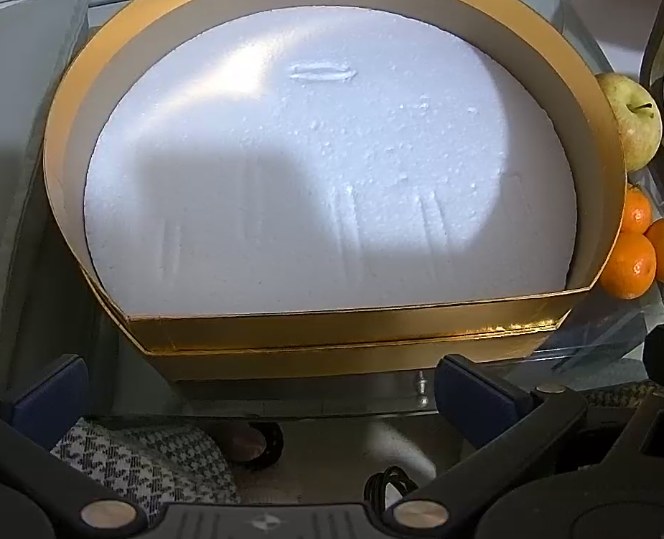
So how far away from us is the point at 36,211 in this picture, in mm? 363 millimetres
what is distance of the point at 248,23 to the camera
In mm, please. 429 millimetres
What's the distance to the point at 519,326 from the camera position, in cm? 27.7 centimetres
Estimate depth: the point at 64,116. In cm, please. 31.1 centimetres
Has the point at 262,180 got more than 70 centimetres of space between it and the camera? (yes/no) no
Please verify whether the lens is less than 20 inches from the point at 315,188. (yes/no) yes
